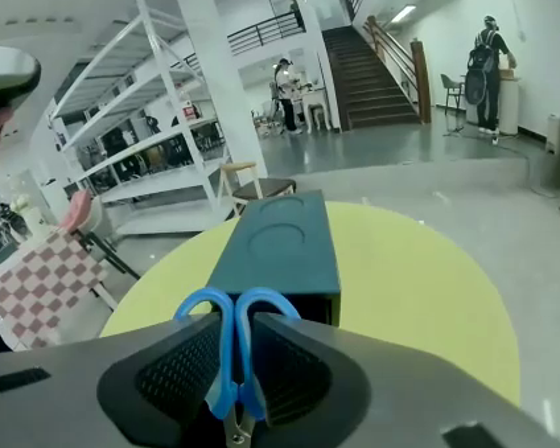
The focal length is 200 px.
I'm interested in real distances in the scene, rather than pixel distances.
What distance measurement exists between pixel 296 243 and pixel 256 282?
2.84 inches

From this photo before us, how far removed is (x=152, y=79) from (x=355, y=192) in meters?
1.842

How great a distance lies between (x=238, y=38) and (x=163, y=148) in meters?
5.141

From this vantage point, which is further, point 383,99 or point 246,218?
point 383,99

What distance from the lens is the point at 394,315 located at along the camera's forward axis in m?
0.222

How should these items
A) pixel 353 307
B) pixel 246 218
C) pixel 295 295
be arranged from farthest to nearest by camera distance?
pixel 246 218 > pixel 353 307 > pixel 295 295

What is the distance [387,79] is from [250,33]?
4481 millimetres

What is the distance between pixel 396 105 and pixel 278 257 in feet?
12.735

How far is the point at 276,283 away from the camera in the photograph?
20.4cm

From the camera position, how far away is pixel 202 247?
0.408m

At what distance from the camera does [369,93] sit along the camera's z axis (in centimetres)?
310.5

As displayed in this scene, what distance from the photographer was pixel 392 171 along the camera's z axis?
157.8cm

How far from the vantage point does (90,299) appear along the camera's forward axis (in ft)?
4.265

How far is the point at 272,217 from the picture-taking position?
31.7cm

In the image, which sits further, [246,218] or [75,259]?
[75,259]

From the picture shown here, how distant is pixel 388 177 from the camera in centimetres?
162.1

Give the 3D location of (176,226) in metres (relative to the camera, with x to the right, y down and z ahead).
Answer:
(-1.010, 0.034, 1.773)

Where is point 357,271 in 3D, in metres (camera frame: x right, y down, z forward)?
(0.113, 0.069, 0.287)

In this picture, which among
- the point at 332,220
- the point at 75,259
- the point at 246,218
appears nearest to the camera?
the point at 246,218

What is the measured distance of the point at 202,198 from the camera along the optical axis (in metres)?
2.177

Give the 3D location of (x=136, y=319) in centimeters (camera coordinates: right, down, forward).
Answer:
(-23.1, 16.5, 26.1)

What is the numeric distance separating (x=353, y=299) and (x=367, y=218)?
18.0 cm

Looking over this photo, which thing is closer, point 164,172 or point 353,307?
point 353,307
